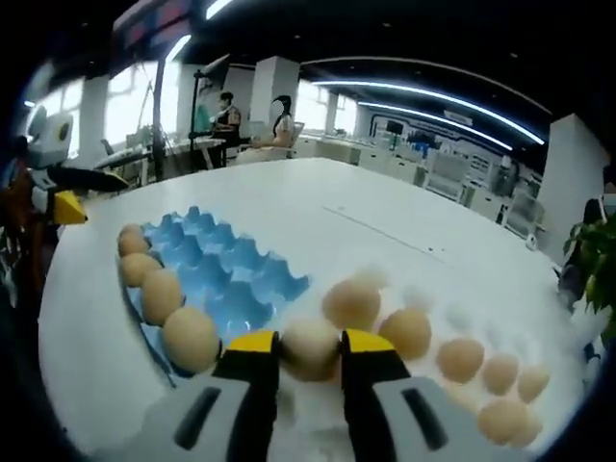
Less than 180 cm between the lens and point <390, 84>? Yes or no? no
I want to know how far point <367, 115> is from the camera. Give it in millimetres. approx. 5655 mm
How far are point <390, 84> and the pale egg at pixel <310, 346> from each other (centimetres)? approx. 548.9 cm
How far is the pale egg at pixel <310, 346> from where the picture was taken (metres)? approx. 0.100 m
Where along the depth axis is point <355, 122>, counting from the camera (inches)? approx. 222.1 in
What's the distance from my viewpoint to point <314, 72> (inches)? approx. 153.0 in
